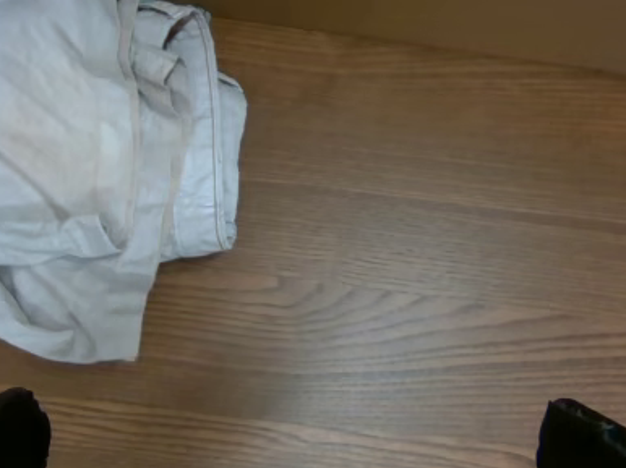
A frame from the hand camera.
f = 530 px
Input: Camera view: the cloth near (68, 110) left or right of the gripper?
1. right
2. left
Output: 2.
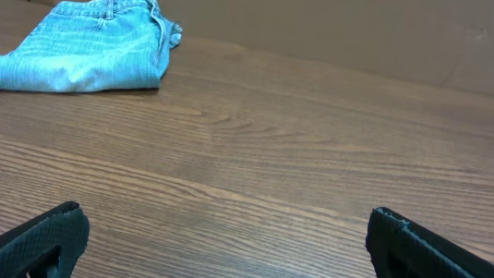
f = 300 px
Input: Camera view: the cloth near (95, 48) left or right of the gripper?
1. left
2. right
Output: 1.
